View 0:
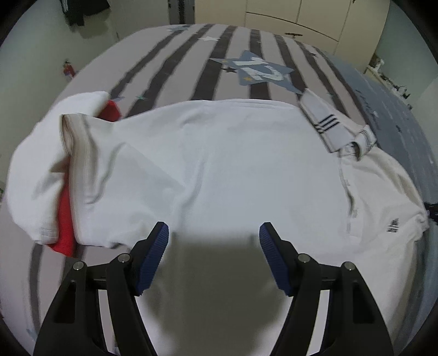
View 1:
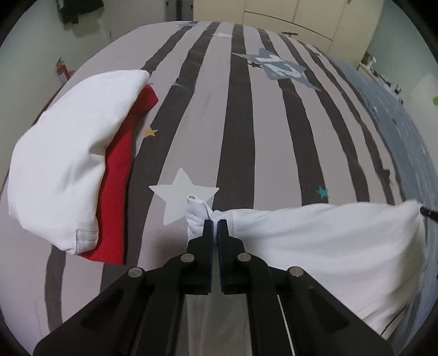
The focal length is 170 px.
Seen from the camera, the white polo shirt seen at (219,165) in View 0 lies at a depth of 22.1 cm.
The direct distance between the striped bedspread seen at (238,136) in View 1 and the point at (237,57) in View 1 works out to 28.3 cm.
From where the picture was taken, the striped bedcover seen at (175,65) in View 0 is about 35.2 cm away.
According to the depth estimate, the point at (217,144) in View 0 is 23.5 cm from the camera.
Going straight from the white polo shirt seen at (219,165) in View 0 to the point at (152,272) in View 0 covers 16.2 cm.
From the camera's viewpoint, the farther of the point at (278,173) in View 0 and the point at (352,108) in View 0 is the point at (352,108) in View 0.
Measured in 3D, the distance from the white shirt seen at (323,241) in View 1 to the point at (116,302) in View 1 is 17.4 cm.
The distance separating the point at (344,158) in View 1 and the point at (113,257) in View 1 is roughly 36.5 cm.
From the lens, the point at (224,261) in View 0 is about 16.8 cm away.
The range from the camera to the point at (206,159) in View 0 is 22.3 cm.
